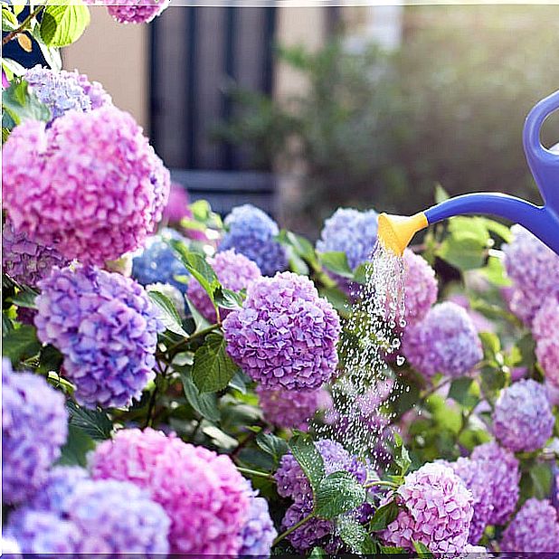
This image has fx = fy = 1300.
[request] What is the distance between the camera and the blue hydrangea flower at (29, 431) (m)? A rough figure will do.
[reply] 1.2 m
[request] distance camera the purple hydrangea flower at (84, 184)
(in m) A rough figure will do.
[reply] 1.3 m
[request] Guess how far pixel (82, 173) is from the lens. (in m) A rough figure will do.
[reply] 1.3 m
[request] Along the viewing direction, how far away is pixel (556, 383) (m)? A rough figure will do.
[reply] 1.9 m
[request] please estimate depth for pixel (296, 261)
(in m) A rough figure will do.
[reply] 1.9 m
